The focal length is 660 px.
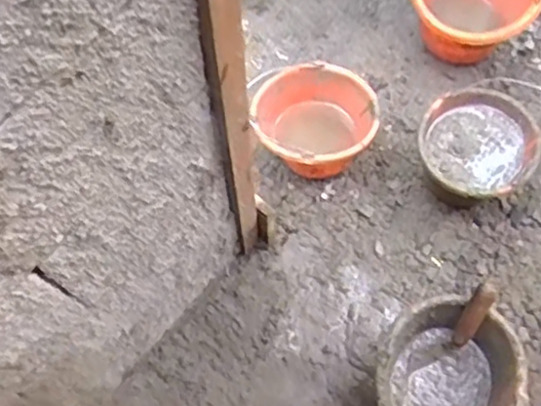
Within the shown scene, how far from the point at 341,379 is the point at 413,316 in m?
0.20

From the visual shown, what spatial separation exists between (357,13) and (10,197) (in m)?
1.17

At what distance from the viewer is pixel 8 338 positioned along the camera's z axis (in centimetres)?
66.4

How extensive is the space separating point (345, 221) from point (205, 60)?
74.0 cm

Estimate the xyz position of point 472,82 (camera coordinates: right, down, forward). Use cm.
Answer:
(42.0, -25.1, 136.7)

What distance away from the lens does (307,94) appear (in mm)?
1319

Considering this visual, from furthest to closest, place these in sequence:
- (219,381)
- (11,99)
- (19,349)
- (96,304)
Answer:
1. (219,381)
2. (96,304)
3. (19,349)
4. (11,99)

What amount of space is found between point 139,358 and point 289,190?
45.3 cm

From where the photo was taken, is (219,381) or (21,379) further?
(219,381)

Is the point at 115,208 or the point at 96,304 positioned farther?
the point at 96,304

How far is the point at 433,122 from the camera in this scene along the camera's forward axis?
129.0cm

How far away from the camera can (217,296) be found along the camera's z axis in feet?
4.10

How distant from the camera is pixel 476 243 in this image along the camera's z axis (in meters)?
1.31

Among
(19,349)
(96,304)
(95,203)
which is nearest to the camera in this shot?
(95,203)

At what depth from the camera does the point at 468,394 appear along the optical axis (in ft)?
3.60

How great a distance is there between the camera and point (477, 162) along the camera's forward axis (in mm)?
1265

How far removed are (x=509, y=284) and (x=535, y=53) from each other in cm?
54.7

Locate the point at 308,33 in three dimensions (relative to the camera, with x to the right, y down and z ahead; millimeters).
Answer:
(88, -392, 1526)

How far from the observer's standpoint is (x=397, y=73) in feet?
4.72

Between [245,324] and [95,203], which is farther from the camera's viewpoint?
[245,324]

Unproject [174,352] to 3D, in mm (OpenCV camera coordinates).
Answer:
(-171, 268, 1180)

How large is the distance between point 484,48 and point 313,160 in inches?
18.23

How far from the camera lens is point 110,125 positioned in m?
0.57
